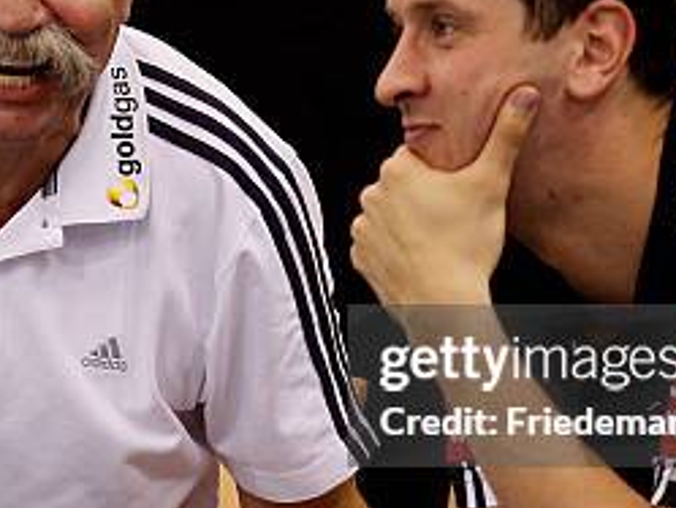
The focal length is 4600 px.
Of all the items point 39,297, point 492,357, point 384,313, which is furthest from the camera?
point 384,313

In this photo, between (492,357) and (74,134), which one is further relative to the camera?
(74,134)

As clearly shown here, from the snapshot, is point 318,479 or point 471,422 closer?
point 471,422

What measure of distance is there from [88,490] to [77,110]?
369mm

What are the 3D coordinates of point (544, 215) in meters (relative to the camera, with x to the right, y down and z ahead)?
(0.19, -0.03, 4.20)

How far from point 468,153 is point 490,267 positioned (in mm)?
226

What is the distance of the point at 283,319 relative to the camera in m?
4.46

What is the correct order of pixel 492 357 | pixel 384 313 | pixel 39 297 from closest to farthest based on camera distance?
pixel 492 357 < pixel 39 297 < pixel 384 313

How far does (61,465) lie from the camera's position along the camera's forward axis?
435 cm

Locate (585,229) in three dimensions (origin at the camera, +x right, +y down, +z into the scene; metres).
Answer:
(0.22, -0.02, 4.18)

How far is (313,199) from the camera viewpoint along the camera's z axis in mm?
4653

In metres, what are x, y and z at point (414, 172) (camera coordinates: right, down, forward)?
(0.07, -0.07, 4.01)

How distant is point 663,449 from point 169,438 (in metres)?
0.68

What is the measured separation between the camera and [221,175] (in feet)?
14.7

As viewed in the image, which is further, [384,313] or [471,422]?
[384,313]

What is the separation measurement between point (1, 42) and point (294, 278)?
427 mm

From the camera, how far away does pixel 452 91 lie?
4.05 m

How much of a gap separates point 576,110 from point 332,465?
22.8 inches

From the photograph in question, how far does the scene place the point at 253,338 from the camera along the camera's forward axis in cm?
444

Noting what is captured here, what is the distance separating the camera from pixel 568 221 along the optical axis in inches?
165

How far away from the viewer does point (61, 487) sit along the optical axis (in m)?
4.36

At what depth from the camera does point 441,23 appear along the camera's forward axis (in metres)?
4.11

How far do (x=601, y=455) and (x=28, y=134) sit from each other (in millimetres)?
632
